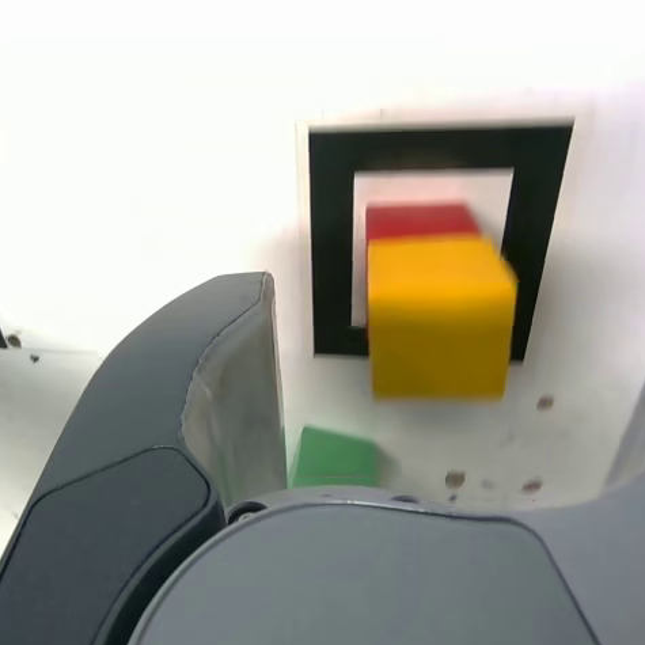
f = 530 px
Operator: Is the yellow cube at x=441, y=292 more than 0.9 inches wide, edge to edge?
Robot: yes
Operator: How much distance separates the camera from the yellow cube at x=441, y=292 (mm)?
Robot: 155 millimetres
